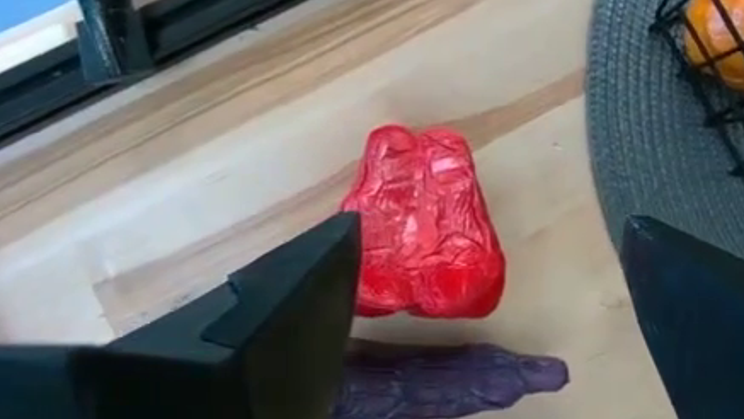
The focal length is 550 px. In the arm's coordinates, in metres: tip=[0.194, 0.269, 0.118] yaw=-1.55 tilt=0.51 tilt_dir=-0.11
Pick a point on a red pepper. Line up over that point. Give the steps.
Red pepper: at (424, 223)
Going straight down, the gripper lands at: (467, 238)
Error right in the image ≈ -0.015 m
Error up in the image ≈ 0.005 m
Image right, in the arm's axes = (cos(yaw), sin(yaw)) = (cos(-1.55), sin(-1.55)) = (0.021, -1.000)
Image up, in the arm's axes = (-sin(yaw), cos(yaw)) = (1.000, 0.021)
Move = error right × image right + error up × image up = -0.015 × (0.021, -1.000) + 0.005 × (1.000, 0.021) = (0.005, 0.015) m
Target = tip + move = (0.194, 0.269) + (0.005, 0.015) = (0.199, 0.284) m
Distance to move = √(0.005² + 0.015²) = 0.016 m
Already lined up (within 0.02 m)? 0.016 < 0.02, so yes
